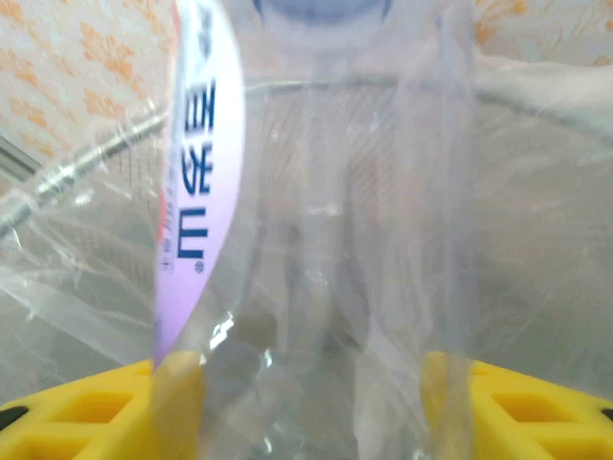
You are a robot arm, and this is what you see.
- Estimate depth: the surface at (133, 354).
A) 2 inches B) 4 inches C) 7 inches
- C) 7 inches
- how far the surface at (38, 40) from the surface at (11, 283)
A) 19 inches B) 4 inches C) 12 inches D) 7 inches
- C) 12 inches
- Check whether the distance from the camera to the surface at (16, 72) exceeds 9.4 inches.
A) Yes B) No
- A) Yes
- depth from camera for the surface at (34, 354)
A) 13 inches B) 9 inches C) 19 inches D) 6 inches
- D) 6 inches
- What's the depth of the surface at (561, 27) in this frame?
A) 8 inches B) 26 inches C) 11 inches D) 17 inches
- A) 8 inches
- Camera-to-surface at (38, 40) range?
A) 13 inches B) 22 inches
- A) 13 inches
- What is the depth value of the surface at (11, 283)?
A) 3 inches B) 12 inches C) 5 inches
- C) 5 inches
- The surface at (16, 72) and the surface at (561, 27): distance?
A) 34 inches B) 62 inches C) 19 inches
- C) 19 inches
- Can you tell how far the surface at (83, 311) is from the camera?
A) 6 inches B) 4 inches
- A) 6 inches
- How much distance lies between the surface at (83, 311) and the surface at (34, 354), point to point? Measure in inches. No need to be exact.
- 1 inch
